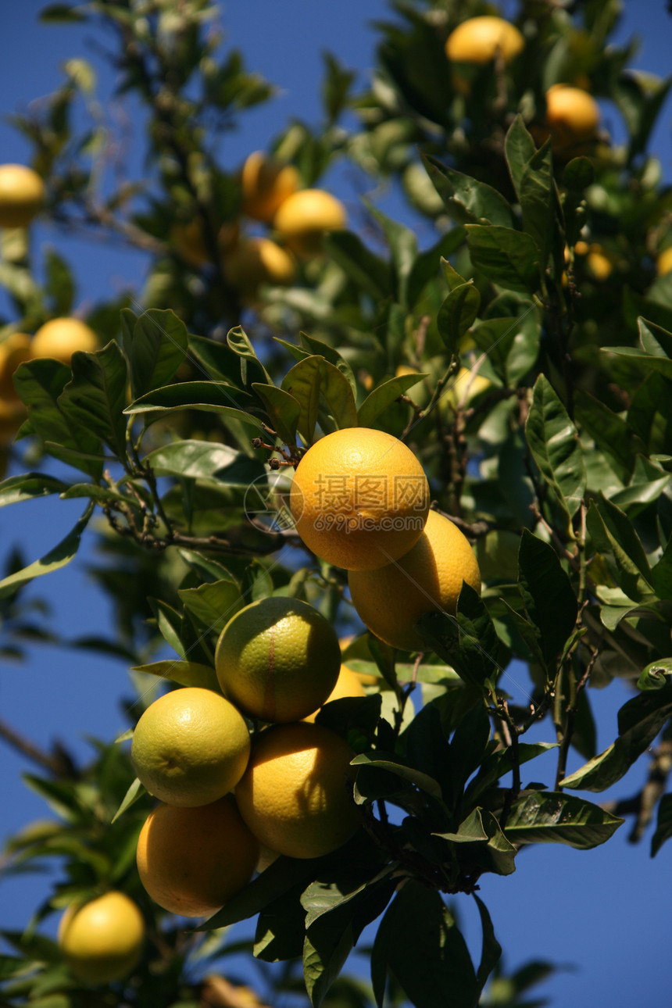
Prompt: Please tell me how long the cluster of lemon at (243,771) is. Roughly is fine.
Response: Best guess, 17 cm.

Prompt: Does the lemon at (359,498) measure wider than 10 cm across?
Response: No.

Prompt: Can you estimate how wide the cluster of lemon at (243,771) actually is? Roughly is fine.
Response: Around 12 cm across.

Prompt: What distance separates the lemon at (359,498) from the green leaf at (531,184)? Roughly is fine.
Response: Just about 24 cm.

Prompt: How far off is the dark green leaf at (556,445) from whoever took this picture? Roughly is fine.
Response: The camera is 68 cm from the dark green leaf at (556,445).

